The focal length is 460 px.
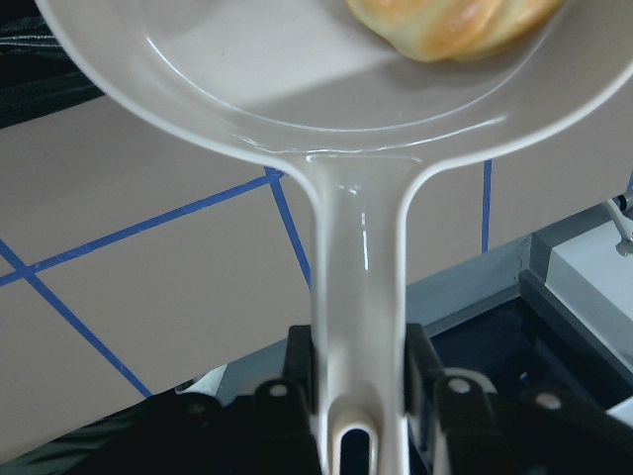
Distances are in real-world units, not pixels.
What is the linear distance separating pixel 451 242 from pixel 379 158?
467 mm

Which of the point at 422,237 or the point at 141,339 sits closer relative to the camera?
the point at 141,339

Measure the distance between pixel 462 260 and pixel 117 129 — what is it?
45.4cm

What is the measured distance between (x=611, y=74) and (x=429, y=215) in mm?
408

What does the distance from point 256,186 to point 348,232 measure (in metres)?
0.306

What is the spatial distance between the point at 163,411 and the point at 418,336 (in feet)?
0.255

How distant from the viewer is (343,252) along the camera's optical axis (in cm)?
14.6

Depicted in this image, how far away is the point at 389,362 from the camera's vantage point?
0.142 metres

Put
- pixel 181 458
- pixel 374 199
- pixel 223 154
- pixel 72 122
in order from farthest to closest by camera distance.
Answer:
pixel 223 154
pixel 72 122
pixel 374 199
pixel 181 458

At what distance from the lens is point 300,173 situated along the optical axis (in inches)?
5.69

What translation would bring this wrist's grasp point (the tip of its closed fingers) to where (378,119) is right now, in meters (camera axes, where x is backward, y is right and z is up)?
(-0.040, 0.012, 0.089)

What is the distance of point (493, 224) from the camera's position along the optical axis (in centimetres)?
60.2

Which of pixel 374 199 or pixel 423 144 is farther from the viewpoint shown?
pixel 423 144

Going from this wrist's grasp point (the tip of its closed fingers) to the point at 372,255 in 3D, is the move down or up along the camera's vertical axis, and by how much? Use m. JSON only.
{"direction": "up", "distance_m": 0.032}

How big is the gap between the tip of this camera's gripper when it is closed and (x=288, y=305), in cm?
40.6

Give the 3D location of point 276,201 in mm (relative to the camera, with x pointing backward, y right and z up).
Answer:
(-460, -48, 35)

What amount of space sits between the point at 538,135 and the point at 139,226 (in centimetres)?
36.6

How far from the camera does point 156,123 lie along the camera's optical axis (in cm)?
13.9

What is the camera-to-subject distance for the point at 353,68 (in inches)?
7.83

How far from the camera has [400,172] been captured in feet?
0.488

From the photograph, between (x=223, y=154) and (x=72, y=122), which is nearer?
(x=72, y=122)

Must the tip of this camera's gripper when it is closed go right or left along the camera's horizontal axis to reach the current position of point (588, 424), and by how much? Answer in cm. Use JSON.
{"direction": "right", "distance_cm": 4.3}

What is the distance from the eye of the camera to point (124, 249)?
0.432m

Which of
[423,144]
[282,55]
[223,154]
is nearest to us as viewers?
[423,144]

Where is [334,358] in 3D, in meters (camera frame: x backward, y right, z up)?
(-0.145, 0.003, -0.038)

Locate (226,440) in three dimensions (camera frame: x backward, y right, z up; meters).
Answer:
(-0.098, -0.021, -0.043)

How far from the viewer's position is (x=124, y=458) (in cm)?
8.5
